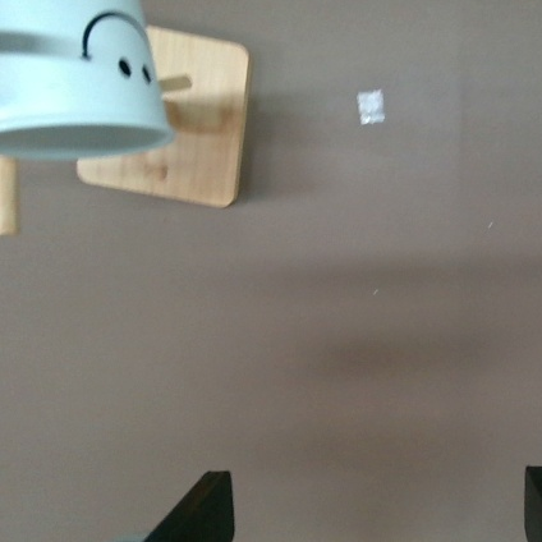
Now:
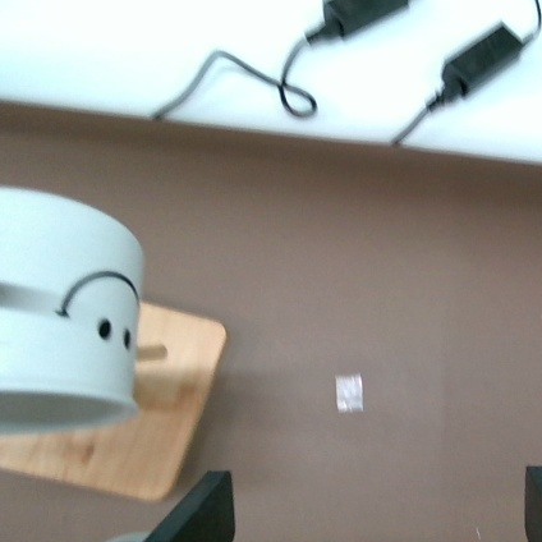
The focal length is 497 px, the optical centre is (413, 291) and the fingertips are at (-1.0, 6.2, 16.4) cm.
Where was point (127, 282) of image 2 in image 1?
[129, 21]
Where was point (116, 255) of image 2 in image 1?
out of view
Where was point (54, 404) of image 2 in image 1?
[110, 133]
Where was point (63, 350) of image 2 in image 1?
[98, 88]
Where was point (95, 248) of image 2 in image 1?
out of view
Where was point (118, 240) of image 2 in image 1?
out of view
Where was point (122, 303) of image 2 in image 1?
[131, 42]
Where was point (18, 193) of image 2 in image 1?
out of view
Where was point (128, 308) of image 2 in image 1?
[138, 46]
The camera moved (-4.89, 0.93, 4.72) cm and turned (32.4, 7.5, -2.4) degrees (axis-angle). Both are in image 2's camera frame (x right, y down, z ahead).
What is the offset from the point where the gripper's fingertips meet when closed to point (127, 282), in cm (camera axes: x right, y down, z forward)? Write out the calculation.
Match in image 1: (129, 21)
Lens distortion: small
With the camera's turn undone = (129, 21) rotated by (-32.4, -7.5, 2.4) degrees = (86, 305)
Shift in x = 86 - 127 = -41 px
Pixels from centre = 86 - 413 = -327 px
Depth = (focal length * move right - pixels from centre * move ahead) / shift = (497 * (-4.89) - (-327) * 4.72) / (-41) = (-2430.33 - (-1543.44)) / (-41) = -886.89 / (-41) = 21.6 cm
Right of the camera = (x - centre x) * depth / focal length = (127 - 413) * 21.6 / 497 = -12.4 cm
Down from the camera = (y - centre y) * depth / focal length = (282 - 291) * 21.6 / 497 = -0.4 cm
Offset = (right, down, depth) - fingertips = (-12.4, -0.4, 21.6) - (-1.0, 6.2, 16.4) = (-11.4, -6.6, 5.2) cm
Between the fingers? no
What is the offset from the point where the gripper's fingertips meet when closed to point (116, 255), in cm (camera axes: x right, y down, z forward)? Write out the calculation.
Match in image 1: out of view, so can't triangulate
Estimated depth ≈ 22.2 cm
Right of the camera ≈ -13.4 cm
Down from the camera ≈ -1.7 cm
Offset = (right, down, depth) - fingertips = (-13.4, -1.7, 22.2) - (-1.0, 6.2, 16.4) = (-12.4, -7.9, 5.8) cm
Between the fingers? no
